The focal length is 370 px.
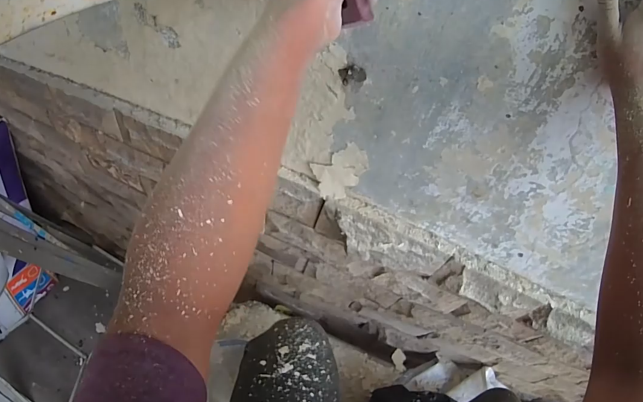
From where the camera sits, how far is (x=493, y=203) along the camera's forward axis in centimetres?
44.4

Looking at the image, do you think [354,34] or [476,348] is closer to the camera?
[354,34]

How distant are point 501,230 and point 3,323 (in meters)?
1.72

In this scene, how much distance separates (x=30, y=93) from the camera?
0.64 meters

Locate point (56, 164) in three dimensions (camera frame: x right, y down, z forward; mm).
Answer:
(-821, -120, 940)

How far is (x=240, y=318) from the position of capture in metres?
0.88

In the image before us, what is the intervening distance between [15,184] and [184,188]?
1.27 m

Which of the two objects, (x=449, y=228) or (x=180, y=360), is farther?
(x=449, y=228)

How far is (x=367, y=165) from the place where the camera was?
483 millimetres

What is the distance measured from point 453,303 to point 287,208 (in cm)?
34.6

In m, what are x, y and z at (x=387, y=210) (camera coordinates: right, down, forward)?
(0.098, 0.014, 0.543)

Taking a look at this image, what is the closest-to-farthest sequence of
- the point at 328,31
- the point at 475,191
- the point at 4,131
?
1. the point at 328,31
2. the point at 475,191
3. the point at 4,131

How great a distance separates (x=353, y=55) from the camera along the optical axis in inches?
14.15

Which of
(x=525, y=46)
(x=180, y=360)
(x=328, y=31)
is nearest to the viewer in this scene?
(x=180, y=360)

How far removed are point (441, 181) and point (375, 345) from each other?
0.77 metres

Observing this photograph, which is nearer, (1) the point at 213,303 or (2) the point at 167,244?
(2) the point at 167,244

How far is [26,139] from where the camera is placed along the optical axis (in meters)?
0.89

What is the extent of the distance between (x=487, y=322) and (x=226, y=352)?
20.23 inches

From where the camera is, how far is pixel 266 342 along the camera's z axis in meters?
0.59

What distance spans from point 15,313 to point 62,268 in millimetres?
1138

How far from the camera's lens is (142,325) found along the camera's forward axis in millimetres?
203

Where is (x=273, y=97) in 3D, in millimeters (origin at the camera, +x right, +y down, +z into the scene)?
(-29, -64, 222)

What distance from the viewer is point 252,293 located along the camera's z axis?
1.02 metres
